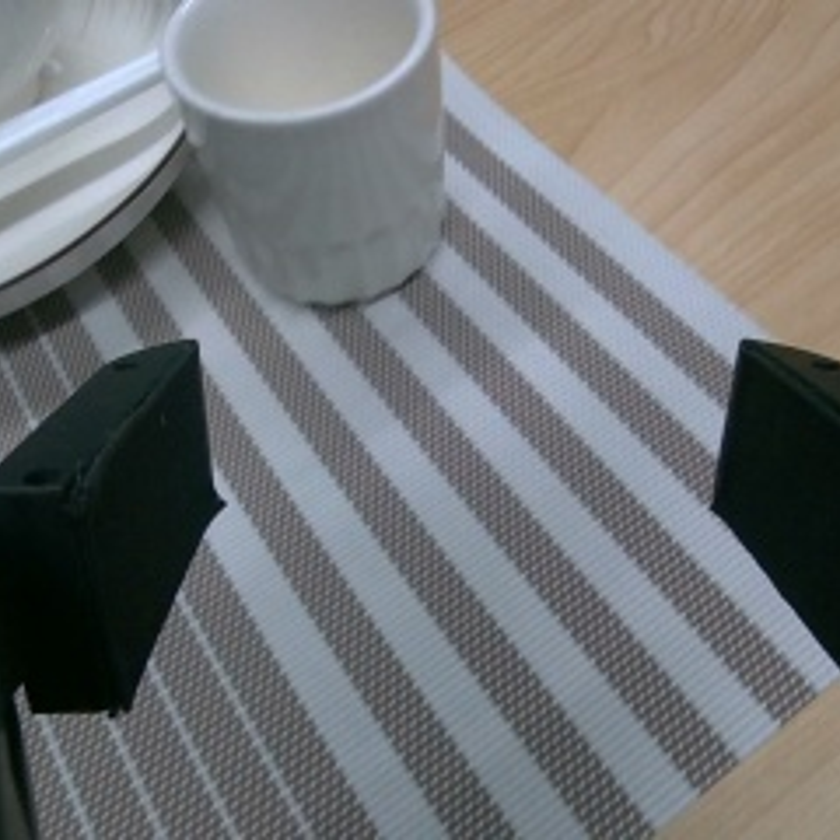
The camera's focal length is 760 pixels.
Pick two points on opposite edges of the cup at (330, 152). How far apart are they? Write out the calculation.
Actual size ≈ 5.9 cm
Opposite edges: (197, 152), (442, 152)
Apparent size = 442 − 197 = 245 px
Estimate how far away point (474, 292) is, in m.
0.217
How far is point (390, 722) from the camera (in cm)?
16.4
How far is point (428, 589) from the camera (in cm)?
17.7
